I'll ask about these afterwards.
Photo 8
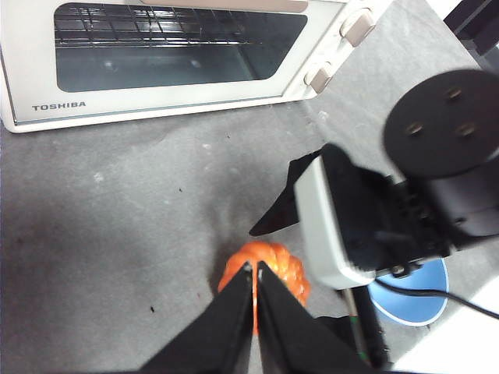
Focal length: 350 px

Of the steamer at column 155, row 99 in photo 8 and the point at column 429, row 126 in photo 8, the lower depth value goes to the point at column 429, row 126 in photo 8.
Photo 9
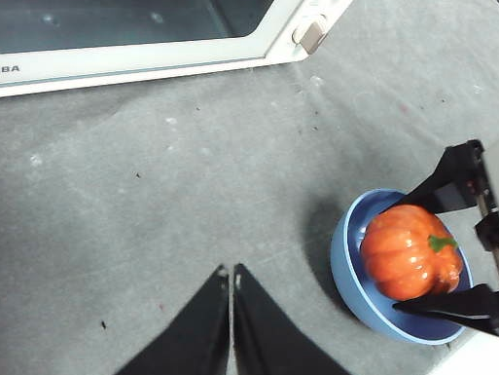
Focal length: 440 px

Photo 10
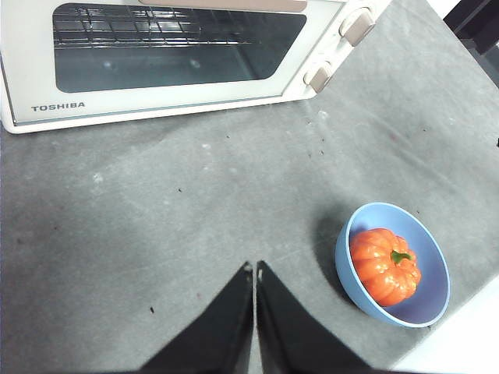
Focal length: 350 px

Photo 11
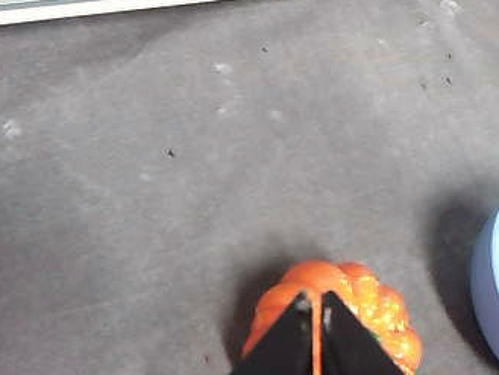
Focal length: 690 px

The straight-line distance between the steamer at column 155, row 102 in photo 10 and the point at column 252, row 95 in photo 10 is 12.5 centimeters.
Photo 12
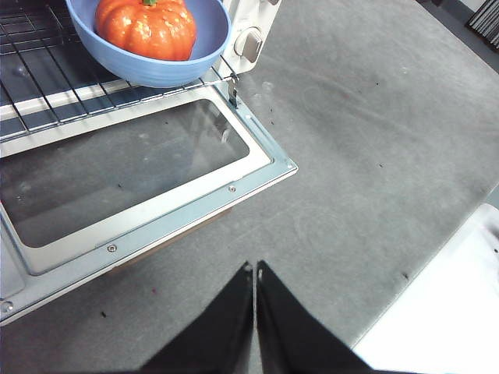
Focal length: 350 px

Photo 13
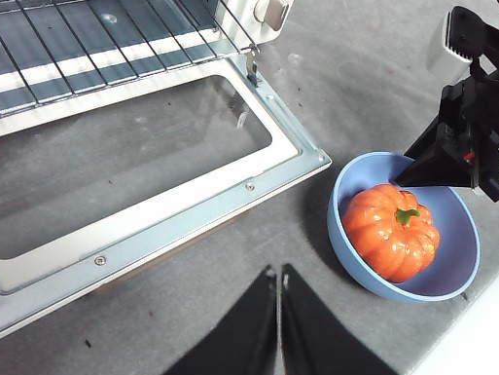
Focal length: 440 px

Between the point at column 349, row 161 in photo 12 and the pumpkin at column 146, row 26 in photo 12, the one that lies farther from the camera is the point at column 349, row 161 in photo 12.
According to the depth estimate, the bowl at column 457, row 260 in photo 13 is 37.6 centimeters from the camera.
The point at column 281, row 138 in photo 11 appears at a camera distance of 41.1 centimeters.
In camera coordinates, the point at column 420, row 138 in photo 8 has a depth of 18.6 centimeters.
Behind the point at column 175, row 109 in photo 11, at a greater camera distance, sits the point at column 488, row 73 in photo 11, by 10.6 centimeters.
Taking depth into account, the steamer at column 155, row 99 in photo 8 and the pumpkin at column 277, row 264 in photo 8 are 20.2 centimeters apart.
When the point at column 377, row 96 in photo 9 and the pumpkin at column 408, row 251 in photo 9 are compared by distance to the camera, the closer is the pumpkin at column 408, row 251 in photo 9.
